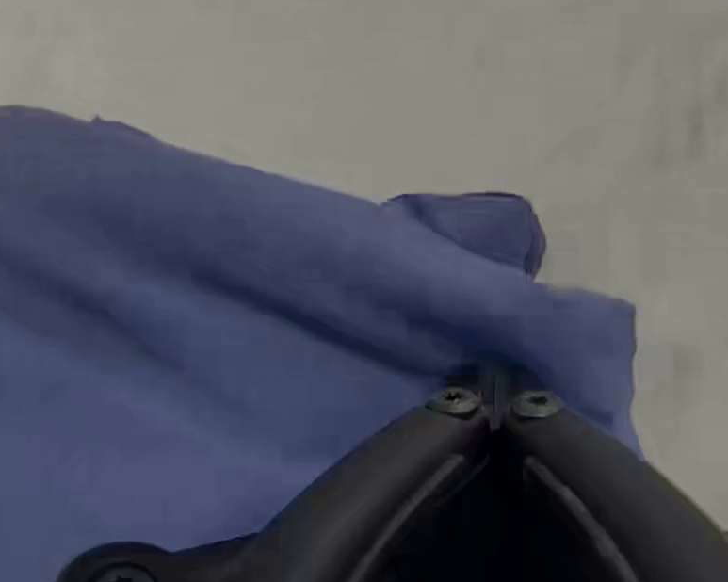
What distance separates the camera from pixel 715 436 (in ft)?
0.368

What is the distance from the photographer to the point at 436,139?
0.178 metres

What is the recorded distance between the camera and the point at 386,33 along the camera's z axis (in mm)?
216

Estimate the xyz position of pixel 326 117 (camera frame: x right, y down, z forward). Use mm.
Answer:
(-15, -63, 192)

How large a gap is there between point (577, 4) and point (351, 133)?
13.2 centimetres

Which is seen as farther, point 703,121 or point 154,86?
point 154,86

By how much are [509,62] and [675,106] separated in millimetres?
70

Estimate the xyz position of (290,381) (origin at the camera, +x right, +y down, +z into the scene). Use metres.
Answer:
(-0.016, 0.020, 0.119)

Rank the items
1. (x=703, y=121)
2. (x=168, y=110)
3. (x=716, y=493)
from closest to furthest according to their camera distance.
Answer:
(x=716, y=493)
(x=703, y=121)
(x=168, y=110)

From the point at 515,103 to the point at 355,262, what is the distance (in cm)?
11.0

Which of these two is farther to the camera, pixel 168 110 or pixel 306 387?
pixel 168 110

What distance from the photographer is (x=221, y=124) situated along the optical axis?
19.9cm

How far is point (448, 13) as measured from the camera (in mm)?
218

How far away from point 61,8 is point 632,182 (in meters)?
0.352

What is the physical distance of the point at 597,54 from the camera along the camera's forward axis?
18.9 centimetres

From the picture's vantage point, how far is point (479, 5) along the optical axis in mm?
219

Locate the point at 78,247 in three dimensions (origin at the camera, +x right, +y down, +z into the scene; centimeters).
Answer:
(-7.1, -0.6, 12.4)

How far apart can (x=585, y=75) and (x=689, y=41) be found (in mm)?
60

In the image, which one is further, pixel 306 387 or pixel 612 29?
pixel 612 29

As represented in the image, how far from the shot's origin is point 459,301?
10.6 cm

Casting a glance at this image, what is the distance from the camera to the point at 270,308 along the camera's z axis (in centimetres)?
11.9

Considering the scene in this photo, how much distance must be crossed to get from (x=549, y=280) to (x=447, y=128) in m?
0.069

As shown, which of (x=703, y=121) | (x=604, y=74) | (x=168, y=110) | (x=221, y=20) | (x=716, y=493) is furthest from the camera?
(x=221, y=20)
